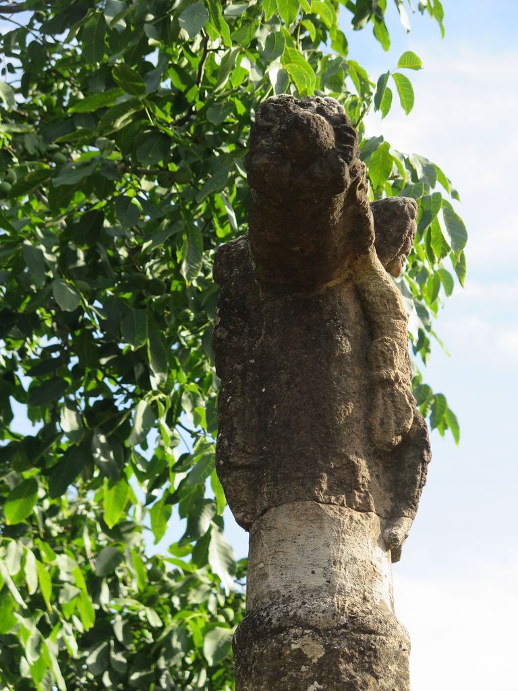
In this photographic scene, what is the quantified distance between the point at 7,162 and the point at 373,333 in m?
4.77

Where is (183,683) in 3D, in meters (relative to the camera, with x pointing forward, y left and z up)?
(11.80, 0.44, -1.98)

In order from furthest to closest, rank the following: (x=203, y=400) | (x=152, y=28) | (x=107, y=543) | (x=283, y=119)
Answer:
(x=107, y=543) → (x=203, y=400) → (x=152, y=28) → (x=283, y=119)

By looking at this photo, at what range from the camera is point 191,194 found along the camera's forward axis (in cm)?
899

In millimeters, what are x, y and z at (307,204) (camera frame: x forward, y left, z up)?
(5367, -130, 377)

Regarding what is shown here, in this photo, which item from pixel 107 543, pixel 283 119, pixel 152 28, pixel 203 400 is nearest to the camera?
pixel 283 119

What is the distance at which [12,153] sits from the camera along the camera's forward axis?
10.2 meters

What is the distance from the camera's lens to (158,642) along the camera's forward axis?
11062mm

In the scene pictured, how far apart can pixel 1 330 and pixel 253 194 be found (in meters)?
4.40

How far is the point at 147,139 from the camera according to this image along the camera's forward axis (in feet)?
28.7

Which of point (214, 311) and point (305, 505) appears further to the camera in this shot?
point (214, 311)

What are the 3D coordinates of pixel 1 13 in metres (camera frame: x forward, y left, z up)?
(11.46, 1.46, 1.89)

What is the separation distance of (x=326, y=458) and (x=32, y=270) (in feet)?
11.2

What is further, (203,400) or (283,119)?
(203,400)

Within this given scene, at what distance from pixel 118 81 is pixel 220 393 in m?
2.54

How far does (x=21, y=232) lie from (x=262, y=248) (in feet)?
13.2

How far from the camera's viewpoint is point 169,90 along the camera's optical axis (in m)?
9.54

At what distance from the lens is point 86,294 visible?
9.45 meters

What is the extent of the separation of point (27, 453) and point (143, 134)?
1826 mm

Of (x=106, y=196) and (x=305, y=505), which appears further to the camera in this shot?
(x=106, y=196)

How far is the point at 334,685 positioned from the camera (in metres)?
4.84

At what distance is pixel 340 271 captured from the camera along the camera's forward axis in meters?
5.86

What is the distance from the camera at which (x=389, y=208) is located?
6348 mm
